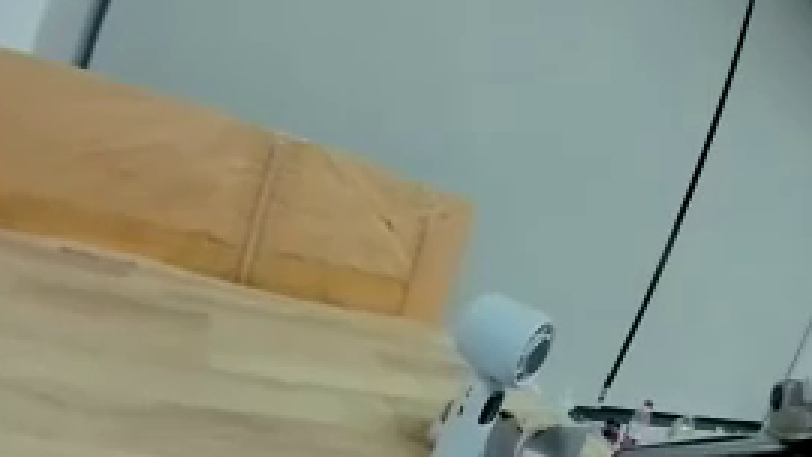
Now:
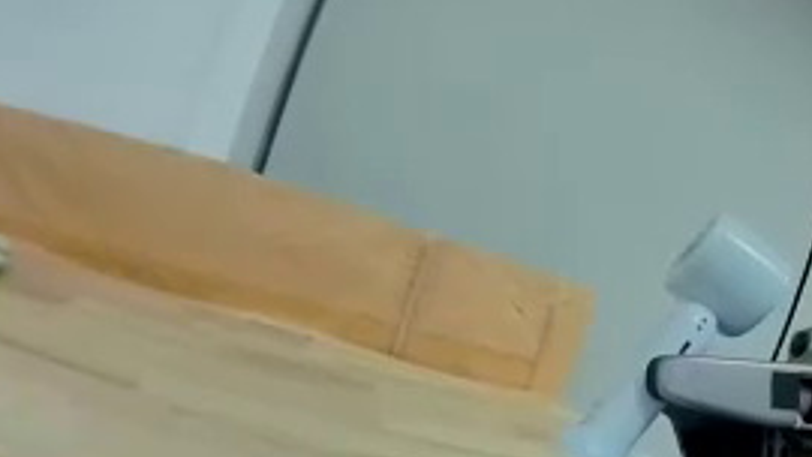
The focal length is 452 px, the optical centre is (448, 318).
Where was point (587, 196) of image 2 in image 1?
[466, 103]
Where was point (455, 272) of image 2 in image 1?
[311, 180]
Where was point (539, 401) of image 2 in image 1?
[414, 328]
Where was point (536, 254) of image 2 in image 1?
[409, 166]
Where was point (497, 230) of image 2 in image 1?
[364, 137]
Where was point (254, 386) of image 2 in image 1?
[42, 327]
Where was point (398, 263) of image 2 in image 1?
[241, 170]
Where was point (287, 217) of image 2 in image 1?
[103, 118]
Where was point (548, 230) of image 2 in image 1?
[422, 139]
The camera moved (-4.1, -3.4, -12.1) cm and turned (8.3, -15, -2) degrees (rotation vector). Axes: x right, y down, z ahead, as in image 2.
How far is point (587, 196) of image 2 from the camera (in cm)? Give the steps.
Match in image 1: (466, 103)
Lens distortion: too large to triangulate
Depth by eye ≈ 120.7 cm
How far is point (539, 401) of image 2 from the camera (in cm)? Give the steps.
Match in image 1: (414, 328)
Lens distortion: small
With the camera's turn undone = (414, 328) rotated by (-8.3, 15, 2) degrees = (532, 396)
Shift in x = 532 - 539 = -7 px, too small to triangulate
Depth by eye ≈ 99.3 cm
